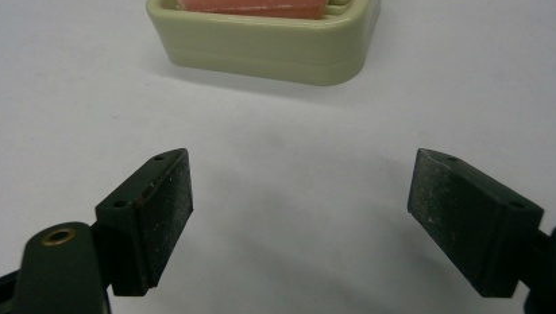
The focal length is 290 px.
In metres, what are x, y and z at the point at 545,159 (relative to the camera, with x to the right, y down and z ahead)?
(0.104, 0.001, 0.114)

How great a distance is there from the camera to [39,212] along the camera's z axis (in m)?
0.14

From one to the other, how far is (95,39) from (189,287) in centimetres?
19.7

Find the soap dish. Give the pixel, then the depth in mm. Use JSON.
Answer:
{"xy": [265, 43], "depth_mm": 142}

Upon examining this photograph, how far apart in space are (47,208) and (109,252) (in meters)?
0.10

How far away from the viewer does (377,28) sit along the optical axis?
0.554 ft

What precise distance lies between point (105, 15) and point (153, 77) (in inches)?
3.93

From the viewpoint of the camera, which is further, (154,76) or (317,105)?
(154,76)

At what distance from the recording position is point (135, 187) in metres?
0.07

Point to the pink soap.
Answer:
(250, 3)

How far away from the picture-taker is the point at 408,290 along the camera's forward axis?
0.10 meters

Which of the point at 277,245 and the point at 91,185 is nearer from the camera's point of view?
the point at 277,245

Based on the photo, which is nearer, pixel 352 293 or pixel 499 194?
pixel 499 194

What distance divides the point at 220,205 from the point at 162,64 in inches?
4.30

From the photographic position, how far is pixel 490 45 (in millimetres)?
149

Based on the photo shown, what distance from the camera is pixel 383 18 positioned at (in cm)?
17.3

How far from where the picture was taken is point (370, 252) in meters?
0.11

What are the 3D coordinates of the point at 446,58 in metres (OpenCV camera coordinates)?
(0.086, -0.050, 0.149)

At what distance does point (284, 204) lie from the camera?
121 millimetres
